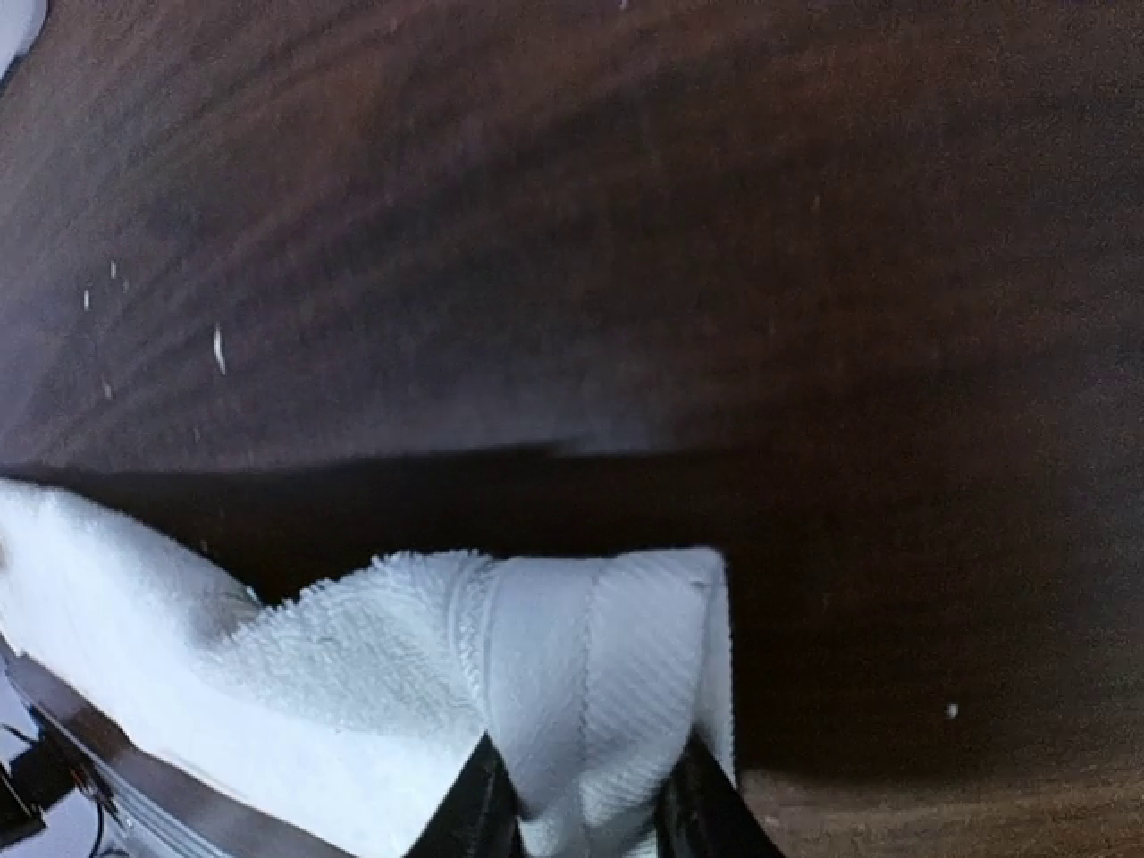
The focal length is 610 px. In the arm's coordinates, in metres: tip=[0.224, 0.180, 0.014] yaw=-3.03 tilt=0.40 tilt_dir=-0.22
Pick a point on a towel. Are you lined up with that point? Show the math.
Towel: at (335, 706)
Spot straight below the gripper: (604, 724)
Gap right in the image ≈ -0.055 m
Gap up in the image ≈ -0.006 m, ignoring height (the point only appears above the landing spot because of the viewpoint)
Image right, in the arm's axes = (cos(yaw), sin(yaw)) = (cos(-3.03), sin(-3.03)) = (-0.994, -0.111)
Image up, in the arm's axes = (-sin(yaw), cos(yaw)) = (0.111, -0.994)
Move = gap right × image right + gap up × image up = -0.055 × (-0.994, -0.111) + (-0.006) × (0.111, -0.994) = (0.054, 0.012) m
Goal = tip + move = (0.224, 0.180) + (0.054, 0.012) = (0.278, 0.192) m
Distance to move = √(0.054² + 0.012²) = 0.055 m
Lined up (within 0.02 m)? 0.055 ≥ 0.02, so no
